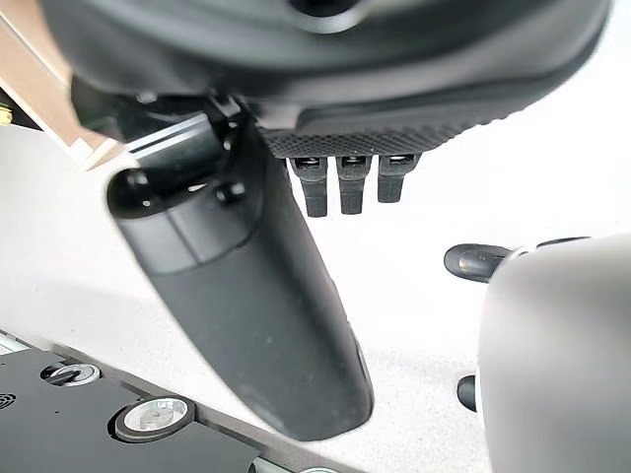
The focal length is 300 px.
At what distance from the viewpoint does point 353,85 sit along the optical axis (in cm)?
5.2

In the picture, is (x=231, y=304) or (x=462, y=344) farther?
(x=462, y=344)

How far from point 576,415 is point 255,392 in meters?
0.15

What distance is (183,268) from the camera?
2.44 inches

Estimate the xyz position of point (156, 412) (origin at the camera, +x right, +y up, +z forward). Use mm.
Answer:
(-411, -439, 782)

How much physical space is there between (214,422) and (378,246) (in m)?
0.61

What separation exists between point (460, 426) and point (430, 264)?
0.959ft

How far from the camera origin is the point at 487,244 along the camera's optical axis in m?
0.52

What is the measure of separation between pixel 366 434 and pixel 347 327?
63.6cm

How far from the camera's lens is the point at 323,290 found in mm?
81

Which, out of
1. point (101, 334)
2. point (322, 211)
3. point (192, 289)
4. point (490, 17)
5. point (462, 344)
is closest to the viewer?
point (490, 17)

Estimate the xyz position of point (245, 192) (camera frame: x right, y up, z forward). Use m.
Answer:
(-0.014, 0.011, 0.062)

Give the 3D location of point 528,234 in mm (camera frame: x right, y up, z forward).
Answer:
(362, 19, 496)

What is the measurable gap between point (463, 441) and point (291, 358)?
2.022 ft

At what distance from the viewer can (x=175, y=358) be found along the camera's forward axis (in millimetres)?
898

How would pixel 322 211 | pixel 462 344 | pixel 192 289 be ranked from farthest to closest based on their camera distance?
1. pixel 462 344
2. pixel 322 211
3. pixel 192 289

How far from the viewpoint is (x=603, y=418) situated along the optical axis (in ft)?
0.41

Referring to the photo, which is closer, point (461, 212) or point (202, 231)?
point (202, 231)

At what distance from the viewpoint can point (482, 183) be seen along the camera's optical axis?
1.725 feet

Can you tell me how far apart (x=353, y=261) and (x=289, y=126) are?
0.57m

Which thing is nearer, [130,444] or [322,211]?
[322,211]

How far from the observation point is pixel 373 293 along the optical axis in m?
0.61

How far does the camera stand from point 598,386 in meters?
0.13
